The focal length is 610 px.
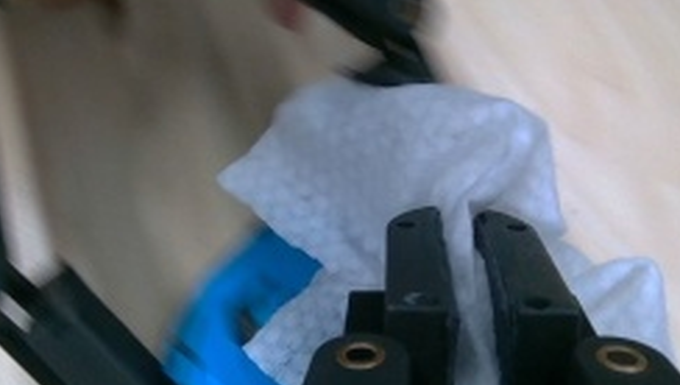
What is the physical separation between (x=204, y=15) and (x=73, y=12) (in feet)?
0.115

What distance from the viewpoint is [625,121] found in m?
0.161

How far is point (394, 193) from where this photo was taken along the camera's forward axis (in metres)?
0.096

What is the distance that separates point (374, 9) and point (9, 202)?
98 millimetres

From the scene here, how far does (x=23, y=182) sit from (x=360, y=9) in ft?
0.308

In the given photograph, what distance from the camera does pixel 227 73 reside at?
0.546ft

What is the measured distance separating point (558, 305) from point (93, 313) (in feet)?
0.242

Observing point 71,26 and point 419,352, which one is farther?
point 71,26

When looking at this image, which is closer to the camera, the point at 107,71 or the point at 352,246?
the point at 352,246

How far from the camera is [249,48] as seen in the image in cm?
17.1

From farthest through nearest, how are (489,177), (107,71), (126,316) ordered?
(107,71) > (126,316) > (489,177)

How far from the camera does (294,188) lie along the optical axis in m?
0.105

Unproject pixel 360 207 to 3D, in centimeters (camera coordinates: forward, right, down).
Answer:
(9.9, 0.4, 0.3)

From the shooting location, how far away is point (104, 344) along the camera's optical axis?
9.9 centimetres

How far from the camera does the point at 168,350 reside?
0.116m

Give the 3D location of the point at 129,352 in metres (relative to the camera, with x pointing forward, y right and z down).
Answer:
(0.104, -0.035, 0.027)

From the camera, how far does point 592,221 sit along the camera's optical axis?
148 millimetres

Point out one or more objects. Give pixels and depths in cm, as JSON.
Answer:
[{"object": "white embossed wet wipe", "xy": [405, 160], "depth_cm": 9.5}]
